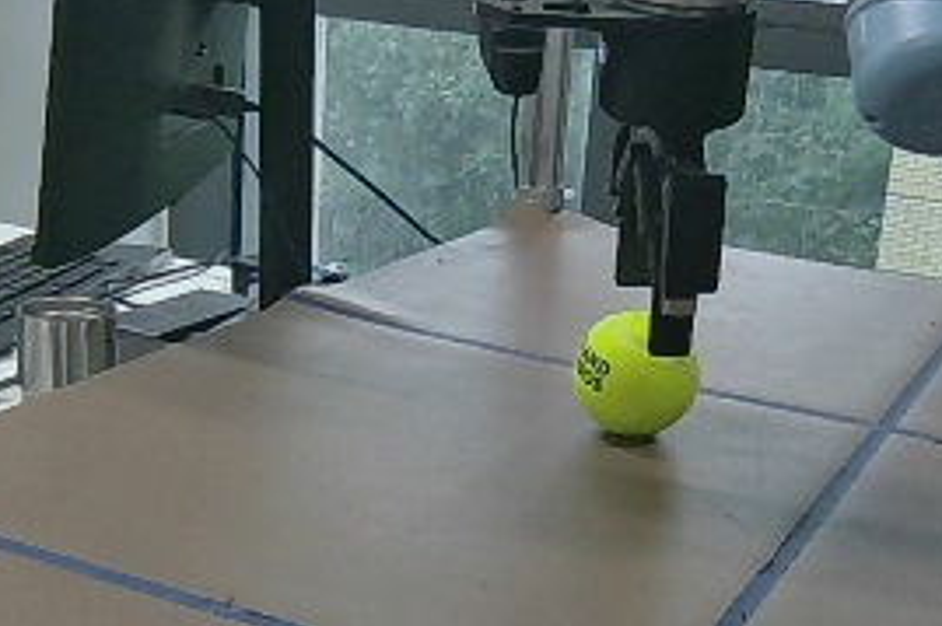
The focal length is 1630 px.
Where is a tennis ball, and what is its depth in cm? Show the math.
Position in the image: (635, 393)
Edge pixels: (588, 332), (674, 418)
Span in the image = sqrt((674 - 588)^2 + (418 - 332)^2) = 122 px
Real span ≈ 6.5 cm
Depth = focal length * real span / span in the image = 1630 * 6.5 / 122 = 86.8 cm
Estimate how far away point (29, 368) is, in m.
0.964
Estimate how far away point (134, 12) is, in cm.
106.1
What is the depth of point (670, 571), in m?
0.710
